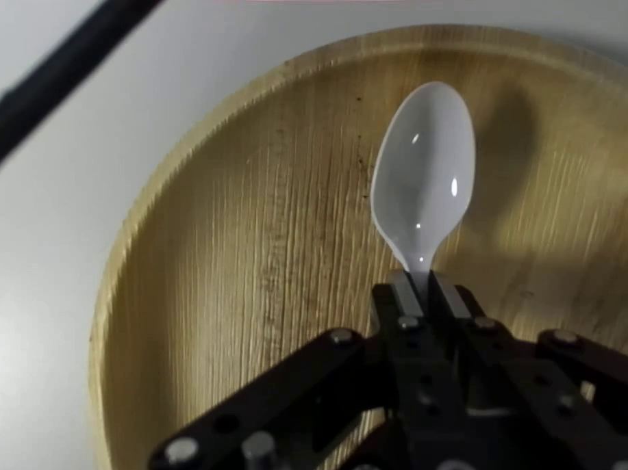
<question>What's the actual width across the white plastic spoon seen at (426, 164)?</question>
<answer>About 3.6 cm</answer>
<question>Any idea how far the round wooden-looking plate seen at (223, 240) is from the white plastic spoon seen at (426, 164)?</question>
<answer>About 8.8 cm</answer>
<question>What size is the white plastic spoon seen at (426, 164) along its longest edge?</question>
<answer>About 6.3 cm</answer>
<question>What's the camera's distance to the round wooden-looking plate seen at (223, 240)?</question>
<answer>About 19.6 cm</answer>
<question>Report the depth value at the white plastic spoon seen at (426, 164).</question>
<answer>About 16.8 cm</answer>
